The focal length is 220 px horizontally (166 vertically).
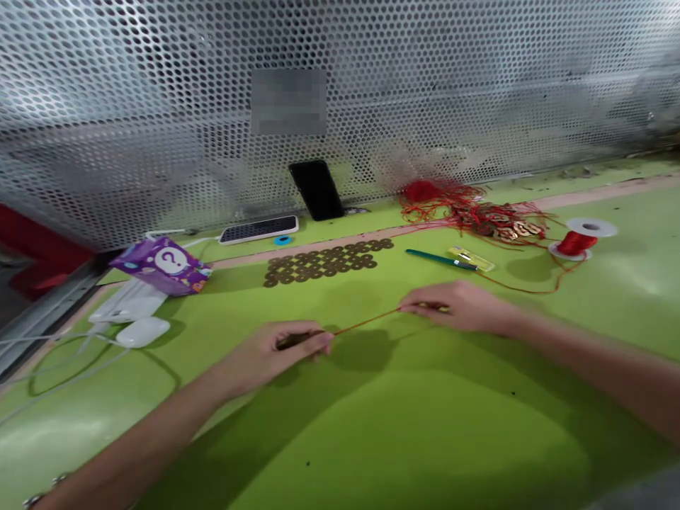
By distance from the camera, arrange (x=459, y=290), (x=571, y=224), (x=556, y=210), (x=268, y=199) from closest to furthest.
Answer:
(x=459, y=290), (x=571, y=224), (x=556, y=210), (x=268, y=199)

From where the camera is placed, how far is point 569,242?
0.28m

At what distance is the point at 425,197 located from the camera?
0.54m

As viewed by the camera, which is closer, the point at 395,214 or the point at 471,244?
the point at 471,244

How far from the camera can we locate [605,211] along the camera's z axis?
0.35 m

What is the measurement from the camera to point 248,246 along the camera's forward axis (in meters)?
0.52

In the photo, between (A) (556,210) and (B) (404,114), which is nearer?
(A) (556,210)

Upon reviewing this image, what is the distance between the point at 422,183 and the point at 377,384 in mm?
578

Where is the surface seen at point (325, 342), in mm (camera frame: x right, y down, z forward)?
(-13, 116, 233)

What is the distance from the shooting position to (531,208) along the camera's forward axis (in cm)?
41.6

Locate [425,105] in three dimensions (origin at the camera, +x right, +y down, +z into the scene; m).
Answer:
(0.253, -0.587, 0.616)

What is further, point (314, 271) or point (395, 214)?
point (395, 214)

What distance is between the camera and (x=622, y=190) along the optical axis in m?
0.40

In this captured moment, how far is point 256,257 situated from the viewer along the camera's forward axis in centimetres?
48.0

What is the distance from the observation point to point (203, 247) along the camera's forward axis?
0.56 m

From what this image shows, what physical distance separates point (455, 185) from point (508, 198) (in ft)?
0.51

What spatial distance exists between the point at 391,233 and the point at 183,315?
15.05 inches

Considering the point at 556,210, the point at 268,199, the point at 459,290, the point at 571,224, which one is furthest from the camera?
the point at 268,199

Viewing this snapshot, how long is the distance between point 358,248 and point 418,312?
0.23m

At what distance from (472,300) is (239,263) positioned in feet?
1.39

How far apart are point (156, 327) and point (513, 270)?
521 millimetres

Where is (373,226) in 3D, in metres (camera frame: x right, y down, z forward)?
(0.076, -0.084, 0.487)

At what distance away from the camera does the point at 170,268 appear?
1.318ft
